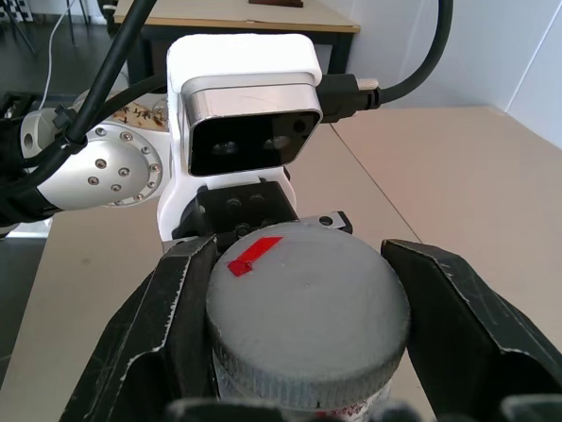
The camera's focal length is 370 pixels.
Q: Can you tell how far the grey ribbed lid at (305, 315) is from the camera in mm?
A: ~79 mm
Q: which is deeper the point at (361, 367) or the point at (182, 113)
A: the point at (182, 113)
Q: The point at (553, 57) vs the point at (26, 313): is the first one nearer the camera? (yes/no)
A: no
